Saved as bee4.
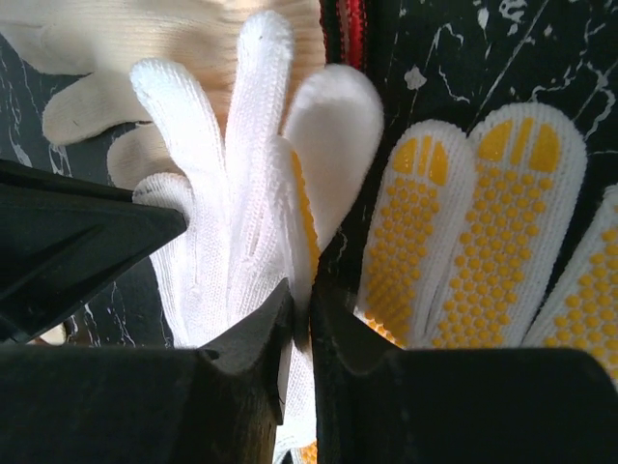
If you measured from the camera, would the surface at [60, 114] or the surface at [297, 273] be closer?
surface at [297, 273]
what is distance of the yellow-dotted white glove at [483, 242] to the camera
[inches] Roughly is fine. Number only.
4
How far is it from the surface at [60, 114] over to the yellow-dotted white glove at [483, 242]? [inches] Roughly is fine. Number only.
9
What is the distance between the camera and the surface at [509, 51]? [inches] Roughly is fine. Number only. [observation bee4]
4
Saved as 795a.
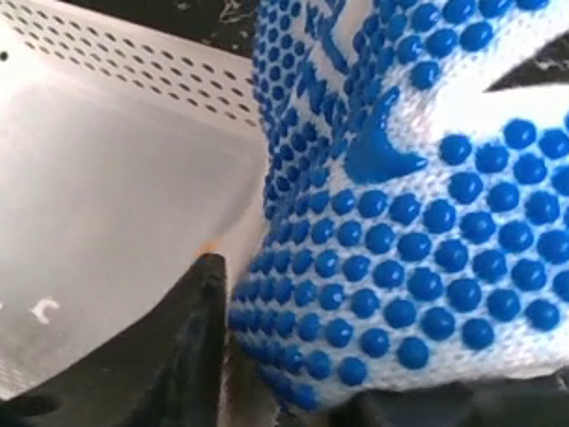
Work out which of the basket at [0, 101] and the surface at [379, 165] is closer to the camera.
surface at [379, 165]
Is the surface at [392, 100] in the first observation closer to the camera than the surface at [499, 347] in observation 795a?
No.
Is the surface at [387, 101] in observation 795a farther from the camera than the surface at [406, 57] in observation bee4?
No.
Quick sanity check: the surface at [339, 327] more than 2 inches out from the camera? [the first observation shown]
Yes.
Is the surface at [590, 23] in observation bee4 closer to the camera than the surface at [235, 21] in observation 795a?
Yes.
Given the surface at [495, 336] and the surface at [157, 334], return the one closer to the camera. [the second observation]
surface at [495, 336]
